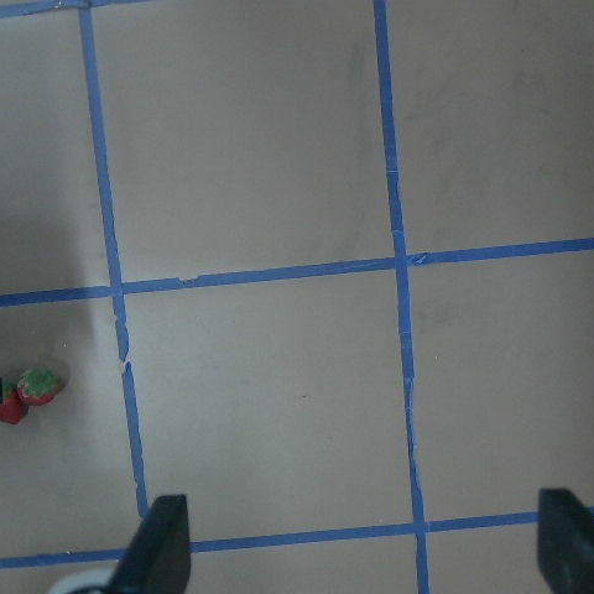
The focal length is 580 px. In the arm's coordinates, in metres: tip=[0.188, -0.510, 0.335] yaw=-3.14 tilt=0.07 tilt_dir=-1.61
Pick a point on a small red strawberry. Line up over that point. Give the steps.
Small red strawberry: pixel (10, 411)
Where the gripper would land: (333, 353)
Offset right in the picture ≈ -0.272 m
Offset up in the picture ≈ -0.040 m
Picture right, in the arm's axes = (cos(yaw), sin(yaw)) = (cos(-3.14), sin(-3.14)) = (-1.000, -0.002)
Picture up, in the arm's axes = (-sin(yaw), cos(yaw)) = (0.002, -1.000)
Move = offset right * picture right + offset up * picture up = -0.272 * (-1.000, -0.002) + (-0.040) * (0.002, -1.000) = (0.272, 0.041) m
Target = tip + move = (0.188, -0.510) + (0.272, 0.041) = (0.460, -0.469) m
Distance to move = sqrt(0.272^2 + 0.041^2) = 0.275 m
Lined up to begin with (within 0.02 m)? 0.275 >= 0.02, so no
